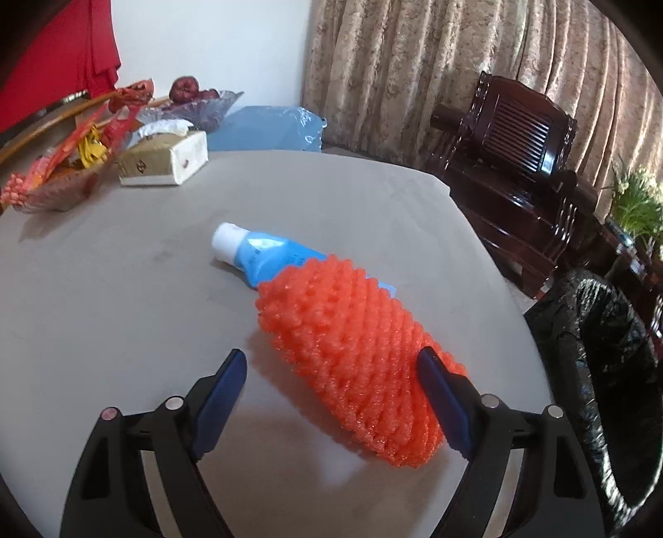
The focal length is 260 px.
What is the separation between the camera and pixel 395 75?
1380mm

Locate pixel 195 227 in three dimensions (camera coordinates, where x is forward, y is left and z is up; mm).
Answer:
(211, 128, 51)

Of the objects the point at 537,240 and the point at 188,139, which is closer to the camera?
the point at 188,139

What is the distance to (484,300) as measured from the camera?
0.622ft

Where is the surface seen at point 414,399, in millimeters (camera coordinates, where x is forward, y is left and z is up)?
(97, -36, -51)

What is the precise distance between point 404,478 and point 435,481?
18mm

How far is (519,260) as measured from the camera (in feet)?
3.02

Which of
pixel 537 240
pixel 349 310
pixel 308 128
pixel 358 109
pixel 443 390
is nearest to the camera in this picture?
pixel 443 390

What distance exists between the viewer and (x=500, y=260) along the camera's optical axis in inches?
41.73

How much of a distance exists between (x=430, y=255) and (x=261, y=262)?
149mm

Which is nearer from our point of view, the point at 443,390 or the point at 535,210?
the point at 443,390

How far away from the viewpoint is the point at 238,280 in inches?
6.83

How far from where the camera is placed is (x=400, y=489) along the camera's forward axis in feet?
0.30

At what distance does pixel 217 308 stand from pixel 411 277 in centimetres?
14.7

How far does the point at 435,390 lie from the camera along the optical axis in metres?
0.09

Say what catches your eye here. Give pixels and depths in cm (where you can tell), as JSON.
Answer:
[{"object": "grey table", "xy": [124, 290], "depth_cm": 15.1}, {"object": "blue tube", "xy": [265, 253], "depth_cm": 17.0}, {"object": "tissue box", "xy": [166, 159], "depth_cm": 23.8}, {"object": "glass fruit bowl", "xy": [195, 104]}, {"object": "orange foam net", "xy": [332, 306]}, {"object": "snack bowl", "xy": [54, 182]}]

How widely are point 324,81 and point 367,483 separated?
2460mm

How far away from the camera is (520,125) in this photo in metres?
1.00
